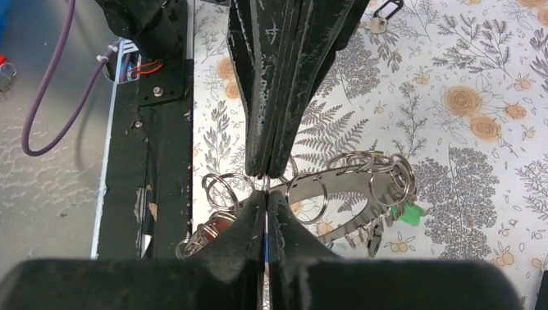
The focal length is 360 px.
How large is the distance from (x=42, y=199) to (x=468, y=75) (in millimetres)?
577

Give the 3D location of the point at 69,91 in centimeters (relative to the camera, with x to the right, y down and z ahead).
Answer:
(-32.5, -10.1, 55.4)

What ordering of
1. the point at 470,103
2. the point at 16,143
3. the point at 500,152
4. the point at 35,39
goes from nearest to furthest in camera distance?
the point at 500,152 → the point at 470,103 → the point at 16,143 → the point at 35,39

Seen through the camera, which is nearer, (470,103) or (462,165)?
(462,165)

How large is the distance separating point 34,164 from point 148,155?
0.611ft

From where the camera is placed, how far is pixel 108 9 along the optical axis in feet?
1.378

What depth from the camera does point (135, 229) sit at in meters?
0.432

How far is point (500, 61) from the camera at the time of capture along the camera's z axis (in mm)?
426

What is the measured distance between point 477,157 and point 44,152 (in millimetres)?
553

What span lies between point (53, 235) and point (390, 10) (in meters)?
0.542

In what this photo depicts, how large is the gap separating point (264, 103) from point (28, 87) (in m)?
0.613

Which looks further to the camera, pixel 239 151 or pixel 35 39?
pixel 35 39

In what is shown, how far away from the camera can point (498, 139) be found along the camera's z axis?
39.0 centimetres

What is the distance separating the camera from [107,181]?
0.469m

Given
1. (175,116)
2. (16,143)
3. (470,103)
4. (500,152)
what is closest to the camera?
(500,152)

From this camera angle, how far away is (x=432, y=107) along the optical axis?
1.380 ft

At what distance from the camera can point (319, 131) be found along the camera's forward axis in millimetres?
438

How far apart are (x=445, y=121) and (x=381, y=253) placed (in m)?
0.171

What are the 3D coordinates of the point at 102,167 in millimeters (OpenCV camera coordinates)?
(-234, 17, 480)

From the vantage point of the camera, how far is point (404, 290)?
3.2 centimetres

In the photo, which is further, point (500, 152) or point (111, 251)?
point (111, 251)

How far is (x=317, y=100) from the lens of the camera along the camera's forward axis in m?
0.456

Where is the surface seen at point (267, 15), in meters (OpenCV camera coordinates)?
(-0.002, -0.048, 0.120)
